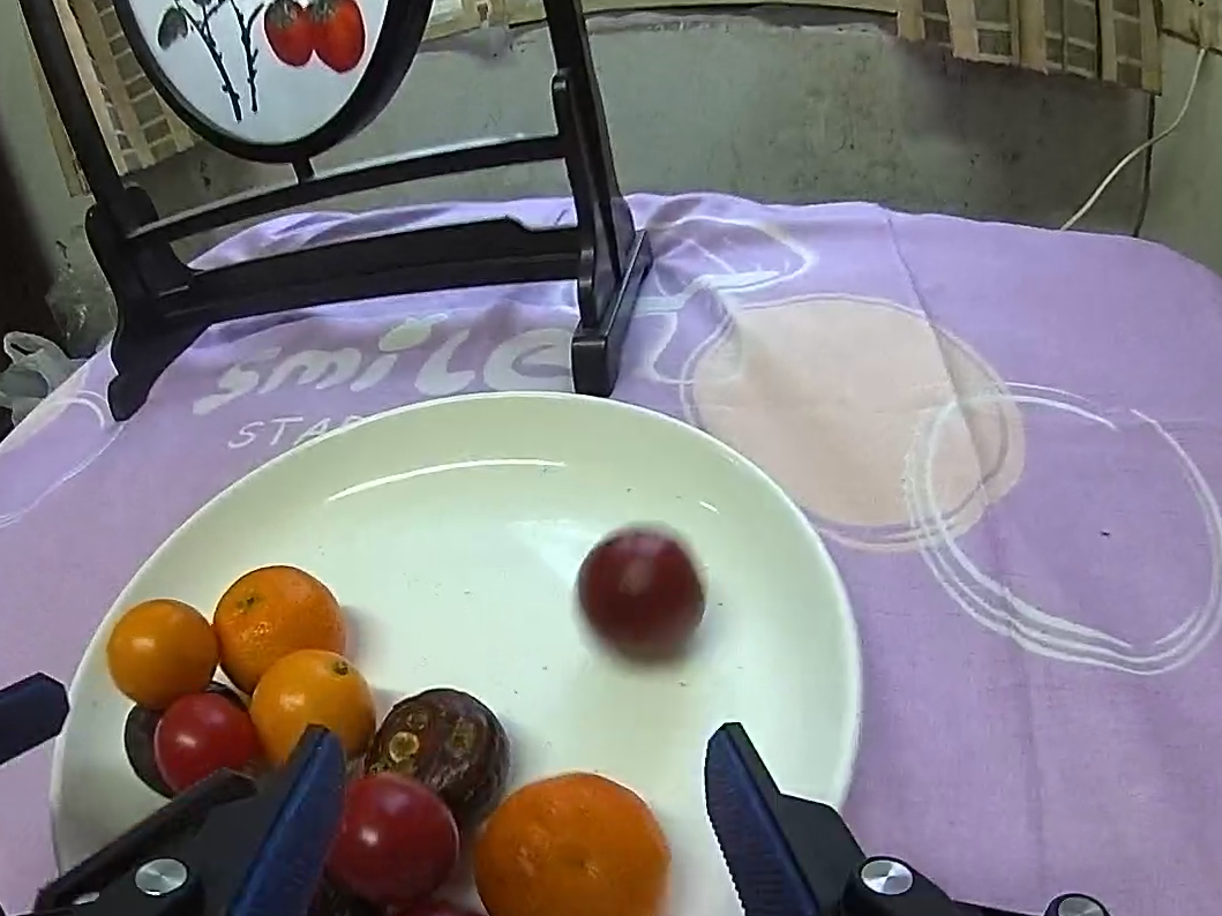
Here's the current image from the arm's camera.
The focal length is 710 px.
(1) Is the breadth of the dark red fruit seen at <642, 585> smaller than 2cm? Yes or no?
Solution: no
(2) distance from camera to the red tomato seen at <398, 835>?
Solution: 14cm
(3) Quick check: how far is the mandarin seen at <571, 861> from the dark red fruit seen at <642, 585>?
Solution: 8cm
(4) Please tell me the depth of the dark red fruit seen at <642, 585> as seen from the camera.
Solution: 20cm
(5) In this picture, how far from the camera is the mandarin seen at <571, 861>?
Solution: 14cm
